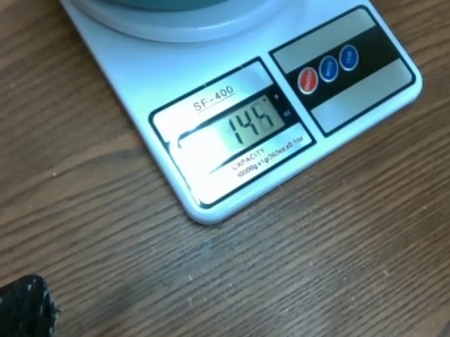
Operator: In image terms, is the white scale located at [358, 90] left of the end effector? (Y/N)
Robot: N
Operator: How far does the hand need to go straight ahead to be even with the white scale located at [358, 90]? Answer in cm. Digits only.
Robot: 15.5
